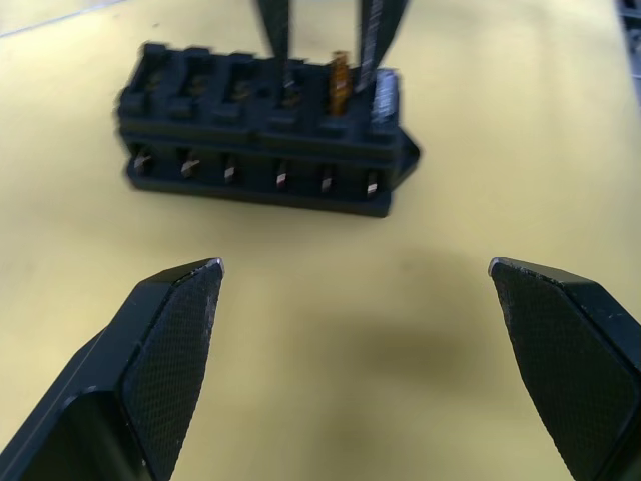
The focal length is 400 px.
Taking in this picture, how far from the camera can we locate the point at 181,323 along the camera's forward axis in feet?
0.242

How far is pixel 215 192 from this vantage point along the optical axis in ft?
0.440

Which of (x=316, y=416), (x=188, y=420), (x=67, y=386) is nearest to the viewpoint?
(x=67, y=386)

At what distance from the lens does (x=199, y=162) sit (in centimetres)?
13.0

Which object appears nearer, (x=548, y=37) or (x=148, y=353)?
(x=148, y=353)

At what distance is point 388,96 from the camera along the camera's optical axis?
4.83 inches

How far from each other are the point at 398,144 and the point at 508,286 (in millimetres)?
53

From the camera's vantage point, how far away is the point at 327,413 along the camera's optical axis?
0.341ft

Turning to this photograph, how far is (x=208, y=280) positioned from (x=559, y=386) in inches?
2.98

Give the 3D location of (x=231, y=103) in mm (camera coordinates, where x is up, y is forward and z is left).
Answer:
(39, 119, 27)

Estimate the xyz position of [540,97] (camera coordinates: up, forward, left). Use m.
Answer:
(0.060, 0.174, -0.098)

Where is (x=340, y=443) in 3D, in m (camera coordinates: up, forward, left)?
(-0.054, 0.100, -0.005)

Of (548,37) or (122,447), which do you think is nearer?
(122,447)

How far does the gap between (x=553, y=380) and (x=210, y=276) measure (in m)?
0.075

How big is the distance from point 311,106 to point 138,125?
0.054 meters

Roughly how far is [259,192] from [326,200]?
2.2 centimetres

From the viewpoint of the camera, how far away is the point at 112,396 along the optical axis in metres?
0.054

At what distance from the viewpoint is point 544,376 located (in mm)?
78

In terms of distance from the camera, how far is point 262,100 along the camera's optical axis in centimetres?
12.5

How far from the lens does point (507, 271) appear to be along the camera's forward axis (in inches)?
3.62

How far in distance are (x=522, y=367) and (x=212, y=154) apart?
0.343 ft

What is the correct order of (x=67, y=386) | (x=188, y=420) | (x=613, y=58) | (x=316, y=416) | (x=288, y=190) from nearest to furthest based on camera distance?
1. (x=67, y=386)
2. (x=188, y=420)
3. (x=316, y=416)
4. (x=288, y=190)
5. (x=613, y=58)

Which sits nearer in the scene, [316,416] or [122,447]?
[122,447]
